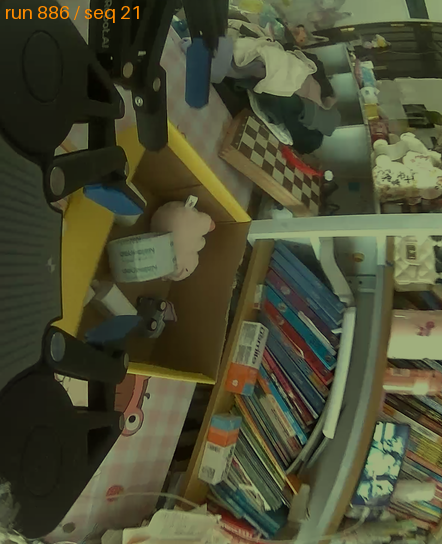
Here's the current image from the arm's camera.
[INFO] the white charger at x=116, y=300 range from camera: 29.4 cm
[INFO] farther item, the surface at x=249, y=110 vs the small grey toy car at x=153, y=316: The surface at x=249, y=110
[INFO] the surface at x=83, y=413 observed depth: 6.1 cm
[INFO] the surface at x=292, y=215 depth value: 65.7 cm
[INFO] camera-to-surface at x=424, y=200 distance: 51.4 cm
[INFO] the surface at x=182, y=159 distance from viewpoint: 29.8 cm
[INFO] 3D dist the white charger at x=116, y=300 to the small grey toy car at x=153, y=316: 6.8 cm
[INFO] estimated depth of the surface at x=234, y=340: 53.6 cm
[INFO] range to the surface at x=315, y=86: 57.4 cm
